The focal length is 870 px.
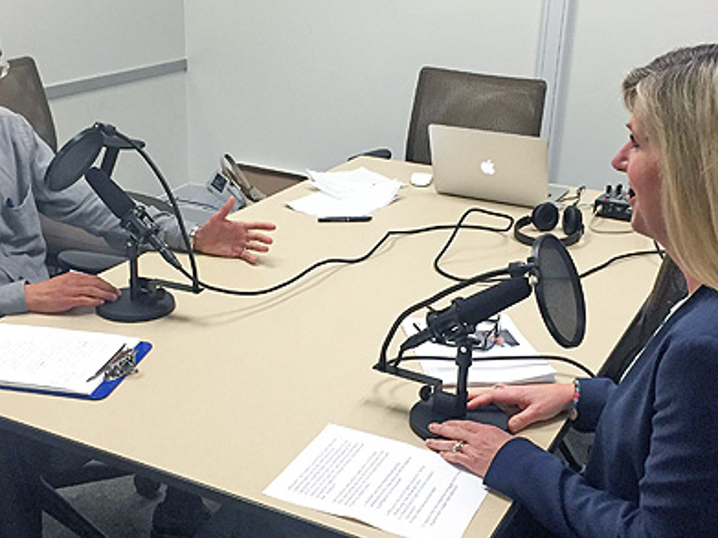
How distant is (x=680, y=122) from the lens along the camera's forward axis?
104 centimetres

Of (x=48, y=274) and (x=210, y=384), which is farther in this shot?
(x=48, y=274)

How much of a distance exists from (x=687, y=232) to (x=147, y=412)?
0.83 m

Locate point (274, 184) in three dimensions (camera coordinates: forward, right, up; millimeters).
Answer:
(4240, -412, 412)

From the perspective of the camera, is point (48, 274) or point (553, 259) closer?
point (553, 259)

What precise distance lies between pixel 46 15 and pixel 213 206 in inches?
39.0

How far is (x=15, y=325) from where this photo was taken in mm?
1612

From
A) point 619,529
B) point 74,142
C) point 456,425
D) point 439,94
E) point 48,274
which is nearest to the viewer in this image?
point 619,529

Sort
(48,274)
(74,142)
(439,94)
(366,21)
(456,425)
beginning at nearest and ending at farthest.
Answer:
(456,425) < (74,142) < (48,274) < (439,94) < (366,21)

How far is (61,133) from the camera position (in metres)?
3.59

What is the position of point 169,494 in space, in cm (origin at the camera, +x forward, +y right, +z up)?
(219, -48, -57)

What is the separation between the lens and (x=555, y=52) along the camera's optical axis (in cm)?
347

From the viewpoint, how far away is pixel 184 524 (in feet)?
6.99

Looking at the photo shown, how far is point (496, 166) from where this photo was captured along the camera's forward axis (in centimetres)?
239

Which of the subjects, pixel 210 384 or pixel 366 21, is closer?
pixel 210 384

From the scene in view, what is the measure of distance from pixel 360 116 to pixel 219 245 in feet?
6.73

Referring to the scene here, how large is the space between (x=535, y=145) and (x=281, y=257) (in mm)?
751

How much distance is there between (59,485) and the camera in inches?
75.0

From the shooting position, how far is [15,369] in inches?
56.5

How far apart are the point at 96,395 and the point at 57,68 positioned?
246cm

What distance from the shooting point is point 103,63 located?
12.3 ft

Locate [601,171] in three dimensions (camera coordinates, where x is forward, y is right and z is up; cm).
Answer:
(357, 99, 40)

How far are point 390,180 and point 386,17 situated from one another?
1.38 metres
